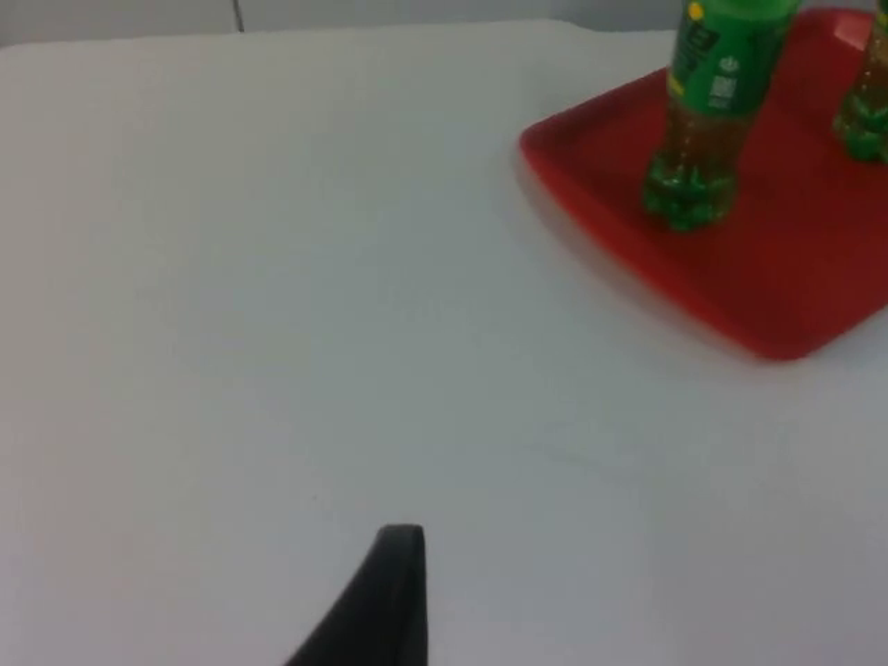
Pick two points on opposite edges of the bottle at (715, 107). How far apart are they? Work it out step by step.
Physical size: about 5.2 cm
Opposite edges: (668, 92), (753, 120)
Apparent size = sqrt((753 - 668)^2 + (120 - 92)^2) = 89 px
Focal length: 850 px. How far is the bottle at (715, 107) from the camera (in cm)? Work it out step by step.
Depth = focal length * physical size / apparent size = 850 * 5.2 / 89 = 49.7 cm
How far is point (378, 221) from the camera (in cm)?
57.9
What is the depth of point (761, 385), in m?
0.495
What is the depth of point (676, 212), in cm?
56.3
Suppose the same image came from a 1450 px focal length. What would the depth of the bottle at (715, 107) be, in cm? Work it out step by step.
Depth = focal length * physical size / apparent size = 1450 * 5.2 / 89 = 84.7 cm
